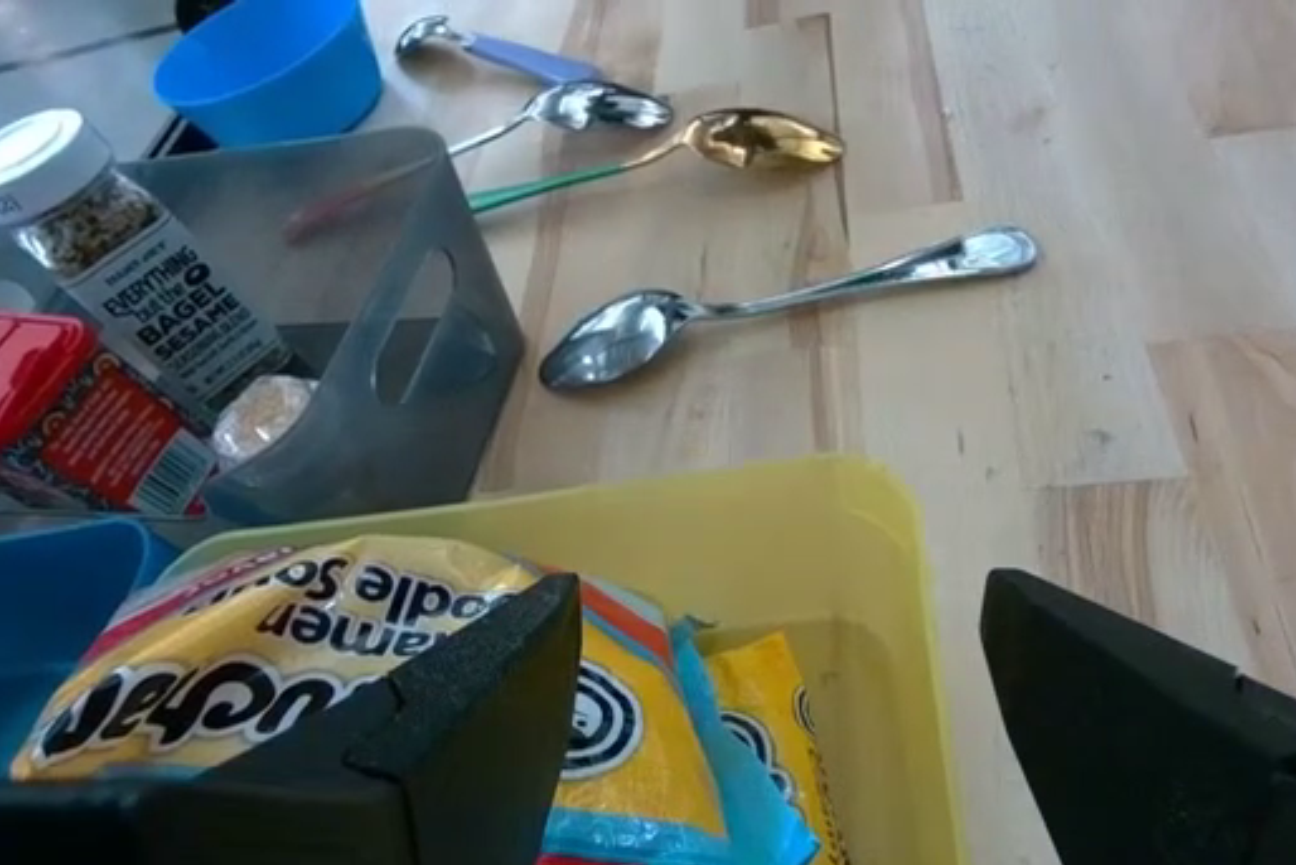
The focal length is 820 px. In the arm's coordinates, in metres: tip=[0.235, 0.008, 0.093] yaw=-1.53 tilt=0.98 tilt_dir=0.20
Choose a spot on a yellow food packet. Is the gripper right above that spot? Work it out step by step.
Yellow food packet: at (762, 694)
Spot straight below the gripper: (859, 792)
Offset right in the picture ≈ -0.018 m
Offset up in the picture ≈ 0.016 m
Picture right, in the arm's axes = (cos(yaw), sin(yaw)) = (cos(-1.53), sin(-1.53)) = (0.041, -0.999)
Picture up, in the arm's axes = (-sin(yaw), cos(yaw)) = (0.999, 0.041)
Move = offset right × picture right + offset up × picture up = -0.018 × (0.041, -0.999) + 0.016 × (0.999, 0.041) = (0.015, 0.019) m
Goal = tip + move = (0.235, 0.008) + (0.015, 0.019) = (0.250, 0.027) m
Distance to move = √(0.015² + 0.019²) = 0.024 m
Lined up (within 0.02 m)? 0.024 ≥ 0.02, so no
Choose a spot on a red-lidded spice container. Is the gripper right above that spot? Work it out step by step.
Red-lidded spice container: at (23, 399)
Spot straight below the gripper: (859, 792)
Offset right in the picture ≈ -0.217 m
Offset up in the picture ≈ 0.098 m
Picture right, in the arm's axes = (cos(yaw), sin(yaw)) = (cos(-1.53), sin(-1.53)) = (0.041, -0.999)
Picture up, in the arm's axes = (-sin(yaw), cos(yaw)) = (0.999, 0.041)
Move = offset right × picture right + offset up × picture up = -0.217 × (0.041, -0.999) + 0.098 × (0.999, 0.041) = (0.089, 0.221) m
Goal = tip + move = (0.235, 0.008) + (0.089, 0.221) = (0.324, 0.229) m
Distance to move = √(0.089² + 0.221²) = 0.238 m
Lined up (within 0.02 m)? 0.238 ≥ 0.02, so no
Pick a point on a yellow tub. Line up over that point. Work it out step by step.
Yellow tub: at (767, 545)
Spot straight below the gripper: (859, 792)
Offset right in the picture ≈ -0.014 m
Offset up in the picture ≈ 0.050 m
Picture right, in the arm's axes = (cos(yaw), sin(yaw)) = (cos(-1.53), sin(-1.53)) = (0.041, -0.999)
Picture up, in the arm's axes = (-sin(yaw), cos(yaw)) = (0.999, 0.041)
Move = offset right × picture right + offset up × picture up = -0.014 × (0.041, -0.999) + 0.050 × (0.999, 0.041) = (0.049, 0.016) m
Goal = tip + move = (0.235, 0.008) + (0.049, 0.016) = (0.284, 0.024) m
Distance to move = √(0.049² + 0.016²) = 0.052 m
Lined up before the move (within 0.02 m)? 0.052 ≥ 0.02, so no
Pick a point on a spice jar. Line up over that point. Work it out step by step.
Spice jar: at (39, 185)
Spot straight below the gripper: (859, 792)
Offset right in the picture ≈ -0.215 m
Offset up in the picture ≈ 0.156 m
Picture right, in the arm's axes = (cos(yaw), sin(yaw)) = (cos(-1.53), sin(-1.53)) = (0.041, -0.999)
Picture up, in the arm's axes = (-sin(yaw), cos(yaw)) = (0.999, 0.041)
Move = offset right × picture right + offset up × picture up = -0.215 × (0.041, -0.999) + 0.156 × (0.999, 0.041) = (0.147, 0.221) m
Goal = tip + move = (0.235, 0.008) + (0.147, 0.221) = (0.382, 0.229) m
Distance to move = √(0.147² + 0.221²) = 0.265 m
Lined up before the move (within 0.02 m)? 0.265 ≥ 0.02, so no
